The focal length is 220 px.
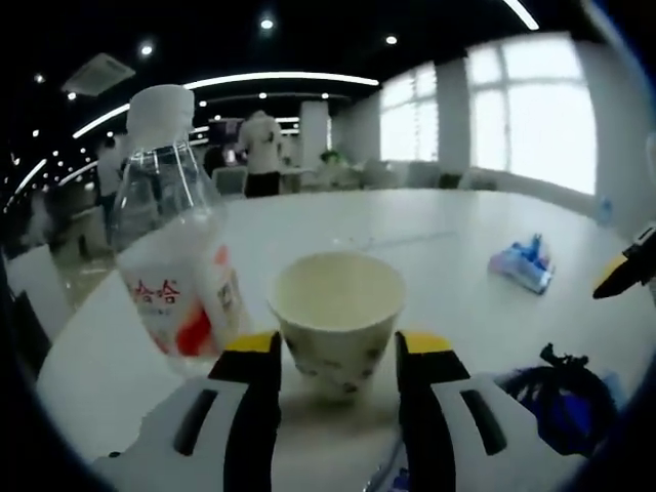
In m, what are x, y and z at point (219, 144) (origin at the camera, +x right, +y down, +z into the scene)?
(-1.598, -1.323, 2.461)

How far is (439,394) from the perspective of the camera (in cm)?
5.1

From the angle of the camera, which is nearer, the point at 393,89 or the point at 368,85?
the point at 393,89

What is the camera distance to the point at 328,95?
4.412m

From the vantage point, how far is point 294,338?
8.3 centimetres

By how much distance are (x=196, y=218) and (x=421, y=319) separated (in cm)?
19.3

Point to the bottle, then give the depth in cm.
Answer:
(174, 255), 6.1 cm

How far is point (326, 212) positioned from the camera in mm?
573

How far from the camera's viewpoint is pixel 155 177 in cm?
5.6

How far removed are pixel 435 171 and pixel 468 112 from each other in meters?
1.068

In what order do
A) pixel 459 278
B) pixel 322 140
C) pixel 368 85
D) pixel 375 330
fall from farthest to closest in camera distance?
pixel 322 140, pixel 368 85, pixel 459 278, pixel 375 330

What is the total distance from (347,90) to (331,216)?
535.4 cm

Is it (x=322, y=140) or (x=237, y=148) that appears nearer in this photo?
(x=237, y=148)

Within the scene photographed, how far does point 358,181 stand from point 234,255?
275.3cm

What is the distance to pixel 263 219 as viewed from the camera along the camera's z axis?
517 mm

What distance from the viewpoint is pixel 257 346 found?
84 millimetres

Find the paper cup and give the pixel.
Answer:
[336, 321]

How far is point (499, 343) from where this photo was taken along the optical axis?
13.5cm

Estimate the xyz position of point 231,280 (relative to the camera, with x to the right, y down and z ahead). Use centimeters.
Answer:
(-4.7, 1.8, 8.9)
